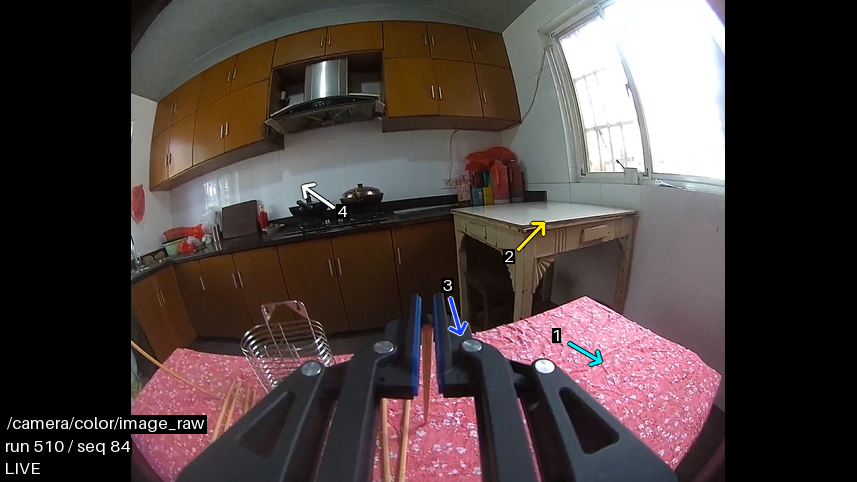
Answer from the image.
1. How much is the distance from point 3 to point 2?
Around 2.4 feet
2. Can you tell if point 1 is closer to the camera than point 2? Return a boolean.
True
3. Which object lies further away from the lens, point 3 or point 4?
Point 4
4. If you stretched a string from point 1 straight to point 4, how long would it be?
Around 6.7 feet
